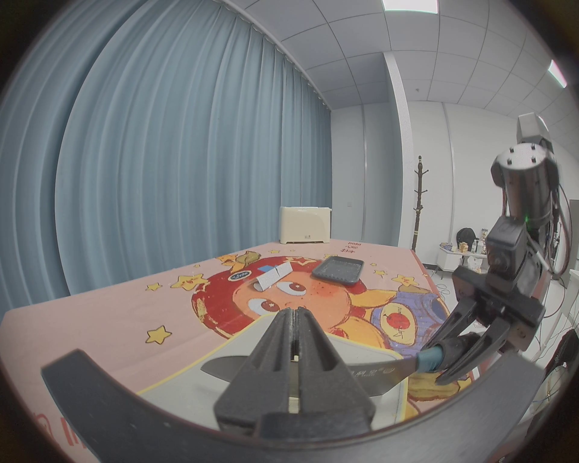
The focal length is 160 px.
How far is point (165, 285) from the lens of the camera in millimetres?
272

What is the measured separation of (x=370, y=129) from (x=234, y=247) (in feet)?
9.631

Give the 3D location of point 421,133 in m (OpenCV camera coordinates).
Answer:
(2.059, -1.518, 1.736)

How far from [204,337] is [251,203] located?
1147 millimetres

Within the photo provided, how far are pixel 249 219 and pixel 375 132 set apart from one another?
2.681m

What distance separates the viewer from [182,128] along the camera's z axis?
679 millimetres

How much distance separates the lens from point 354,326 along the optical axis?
192 mm

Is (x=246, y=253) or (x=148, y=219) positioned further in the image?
(x=148, y=219)

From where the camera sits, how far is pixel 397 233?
4.860ft

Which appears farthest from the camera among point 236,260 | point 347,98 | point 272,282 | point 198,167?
point 347,98

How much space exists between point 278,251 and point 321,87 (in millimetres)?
2844

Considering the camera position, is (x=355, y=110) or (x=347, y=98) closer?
(x=347, y=98)

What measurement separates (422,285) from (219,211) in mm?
1106

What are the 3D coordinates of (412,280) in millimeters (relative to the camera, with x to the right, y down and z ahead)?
(304, 122, 315)

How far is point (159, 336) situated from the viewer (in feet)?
0.476

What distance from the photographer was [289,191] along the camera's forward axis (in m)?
1.666

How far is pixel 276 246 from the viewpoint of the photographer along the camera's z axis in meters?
0.637

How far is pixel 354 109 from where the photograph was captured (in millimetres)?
2382

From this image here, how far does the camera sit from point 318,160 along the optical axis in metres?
2.250

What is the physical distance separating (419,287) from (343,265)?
0.203m

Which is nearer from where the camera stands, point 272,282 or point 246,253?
point 272,282

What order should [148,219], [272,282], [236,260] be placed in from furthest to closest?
[148,219], [236,260], [272,282]

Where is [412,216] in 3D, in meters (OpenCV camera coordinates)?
(1.245, -0.148, 1.336)
